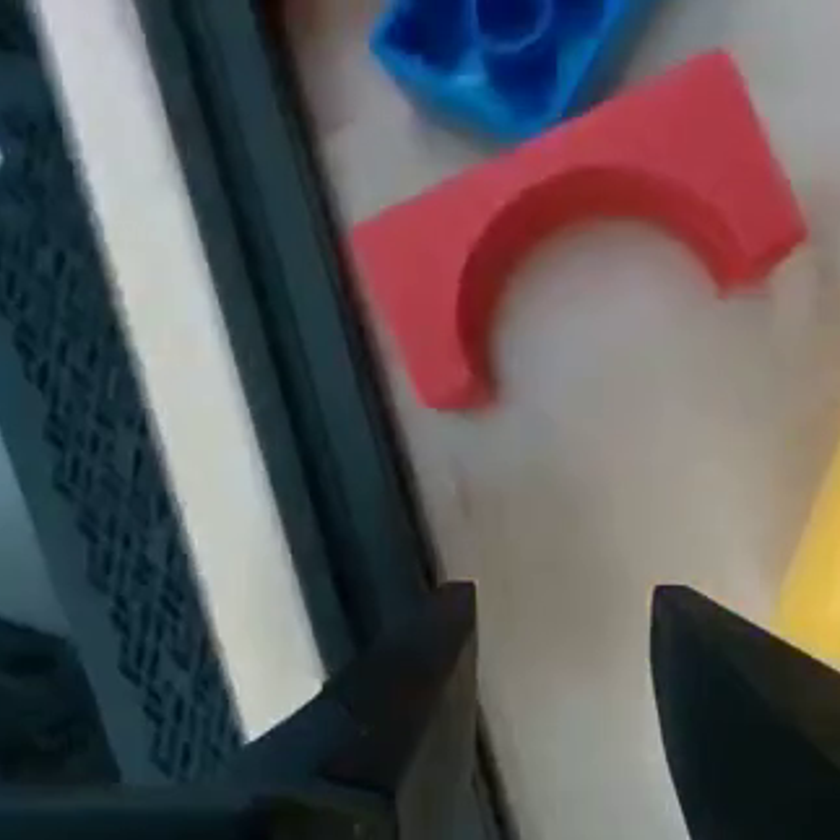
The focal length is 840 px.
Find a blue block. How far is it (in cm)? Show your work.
Pixel: (505, 58)
Opposite edges: (383, 66), (617, 66)
Apparent size = 617 - 383 = 234 px
Physical size ≈ 3.8 cm
Depth = focal length * physical size / apparent size = 840 * 3.8 / 234 = 13.6 cm
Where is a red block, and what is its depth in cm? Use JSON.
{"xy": [661, 159], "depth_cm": 12.0}
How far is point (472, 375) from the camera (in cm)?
12.7
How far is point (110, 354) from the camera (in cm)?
45.2
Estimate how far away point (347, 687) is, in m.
0.073
